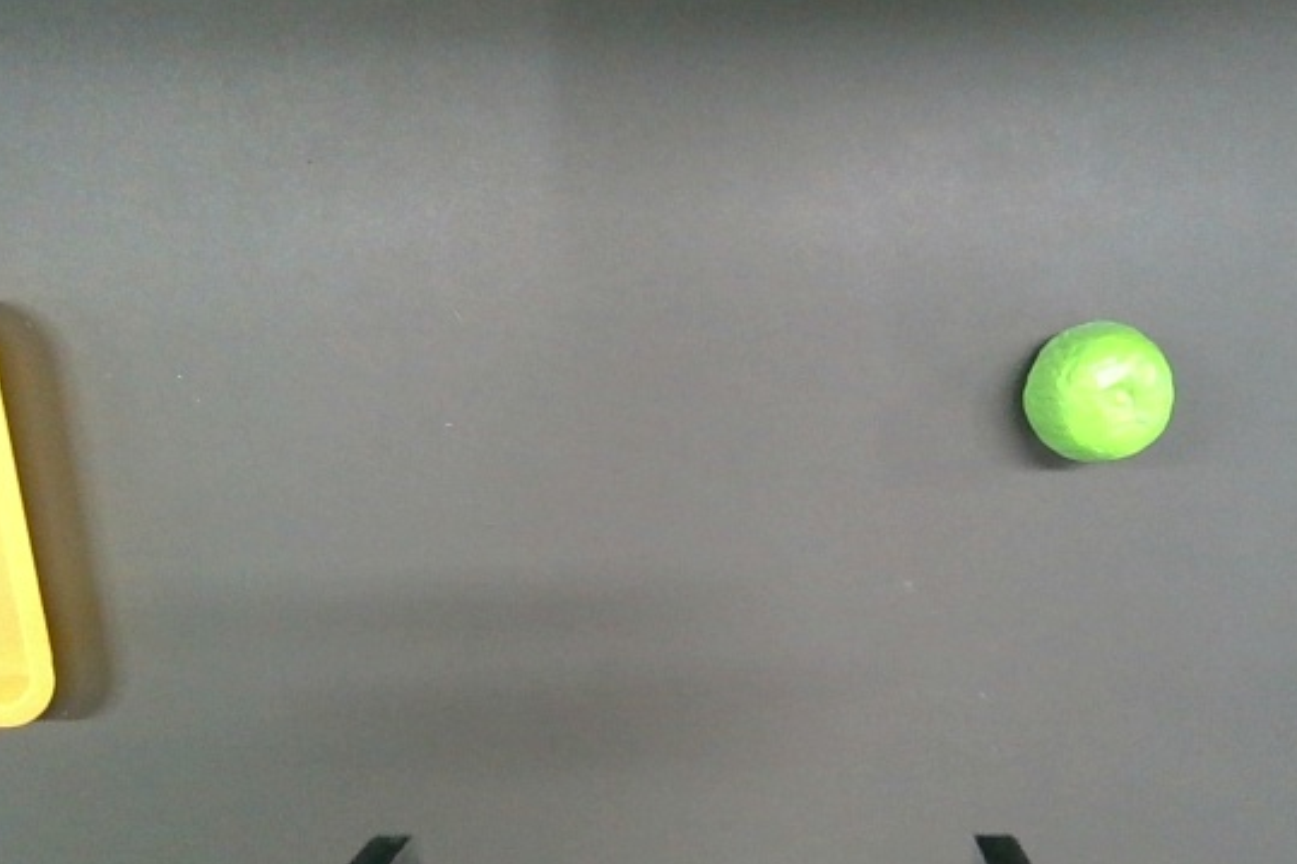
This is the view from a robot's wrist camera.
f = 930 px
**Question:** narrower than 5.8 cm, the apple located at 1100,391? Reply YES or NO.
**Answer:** NO

